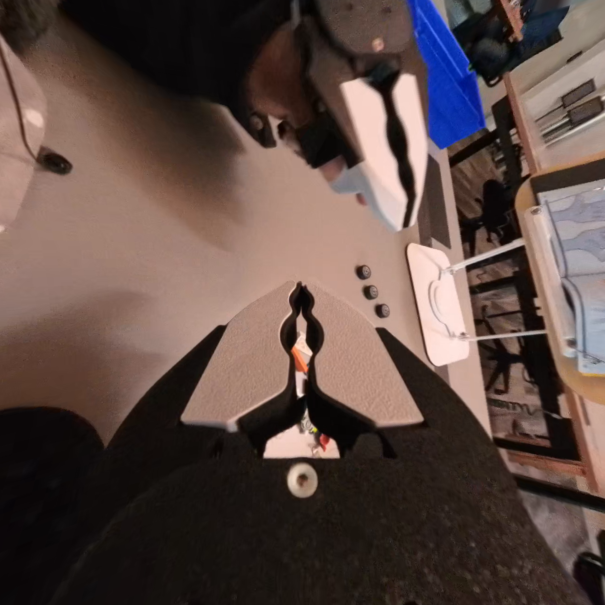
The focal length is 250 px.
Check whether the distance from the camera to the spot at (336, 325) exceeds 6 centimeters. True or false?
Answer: true
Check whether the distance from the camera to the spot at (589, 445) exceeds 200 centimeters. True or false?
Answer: false
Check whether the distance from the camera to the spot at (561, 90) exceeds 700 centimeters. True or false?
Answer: false
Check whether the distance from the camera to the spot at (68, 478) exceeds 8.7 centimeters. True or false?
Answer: true
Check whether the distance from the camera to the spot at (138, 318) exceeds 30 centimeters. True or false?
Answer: false
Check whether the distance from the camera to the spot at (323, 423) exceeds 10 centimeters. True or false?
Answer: false
